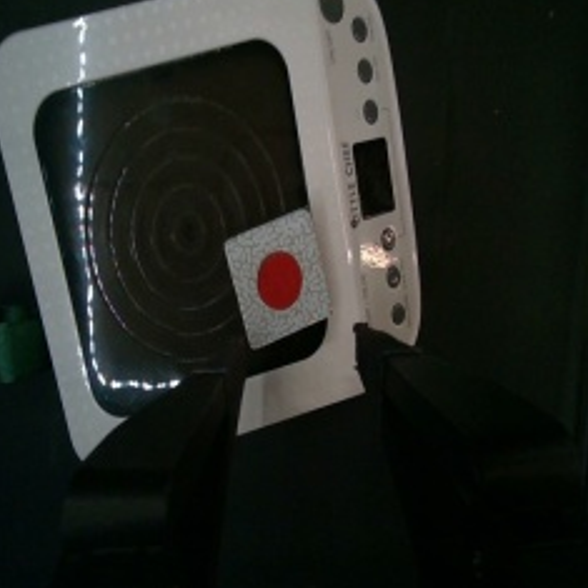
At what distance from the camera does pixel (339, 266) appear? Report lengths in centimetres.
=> 19.3
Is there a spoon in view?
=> No, there's no spoon in view.
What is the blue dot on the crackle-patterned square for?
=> The dot is red, not blue; its purpose isn't clear.
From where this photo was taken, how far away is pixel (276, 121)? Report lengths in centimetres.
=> 18.5
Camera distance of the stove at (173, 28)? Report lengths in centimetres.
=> 17.3
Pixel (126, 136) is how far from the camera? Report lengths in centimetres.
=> 17.6
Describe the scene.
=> A dark scene shows a toy-like white appliance with a black top marked with concentric rings and a panel of round buttons. A pale square with a crackled pattern lies on it, and something green is at the left edge. Two dark gripper fingers reach in from the bottom.
